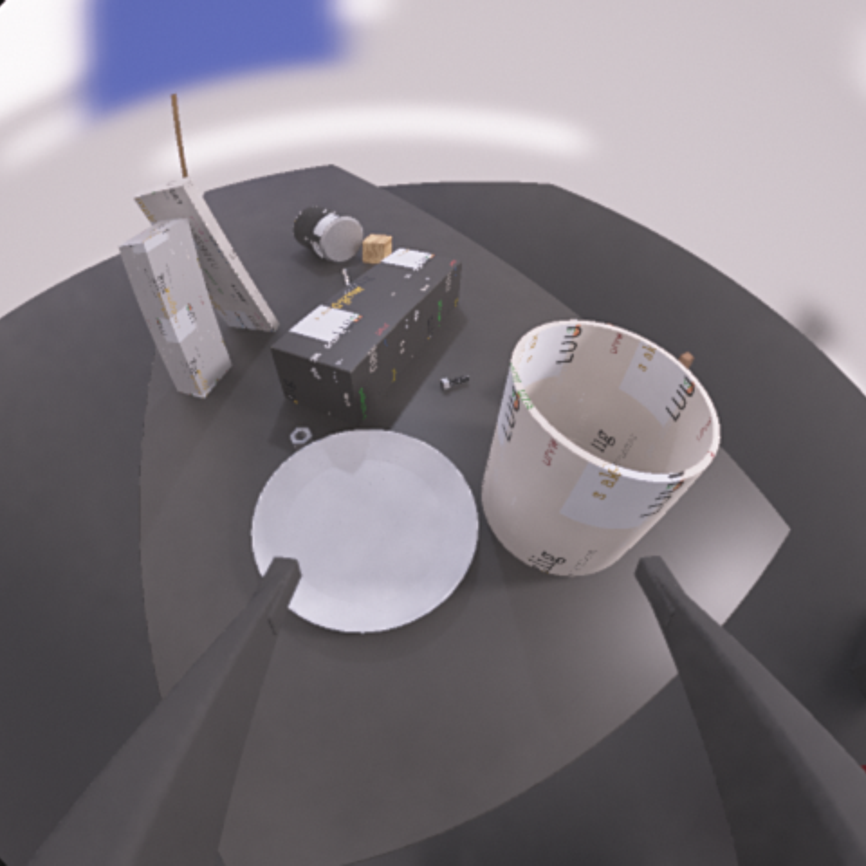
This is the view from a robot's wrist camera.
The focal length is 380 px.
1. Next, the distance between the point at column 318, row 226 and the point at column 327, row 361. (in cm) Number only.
33.5
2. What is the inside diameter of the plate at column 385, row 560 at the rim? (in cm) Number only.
15.0
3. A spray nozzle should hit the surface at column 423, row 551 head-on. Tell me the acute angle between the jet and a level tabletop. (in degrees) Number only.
90
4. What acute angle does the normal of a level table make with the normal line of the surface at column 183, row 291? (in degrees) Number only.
90
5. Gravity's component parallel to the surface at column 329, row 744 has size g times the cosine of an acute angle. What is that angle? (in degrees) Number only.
90
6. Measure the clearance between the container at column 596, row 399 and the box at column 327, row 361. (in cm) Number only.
11.1
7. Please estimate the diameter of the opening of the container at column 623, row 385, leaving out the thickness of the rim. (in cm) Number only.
11.9
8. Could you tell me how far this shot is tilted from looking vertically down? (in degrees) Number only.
41
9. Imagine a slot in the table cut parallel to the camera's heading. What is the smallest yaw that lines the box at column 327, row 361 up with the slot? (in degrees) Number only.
21
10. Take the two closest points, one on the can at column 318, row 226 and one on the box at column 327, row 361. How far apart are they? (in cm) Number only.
12.9
